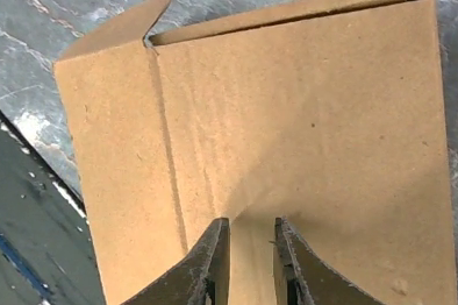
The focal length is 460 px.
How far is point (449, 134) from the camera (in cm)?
18.3
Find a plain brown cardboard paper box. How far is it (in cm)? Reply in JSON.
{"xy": [299, 110], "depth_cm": 14.4}
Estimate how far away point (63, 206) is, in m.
0.254
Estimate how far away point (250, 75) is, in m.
0.146
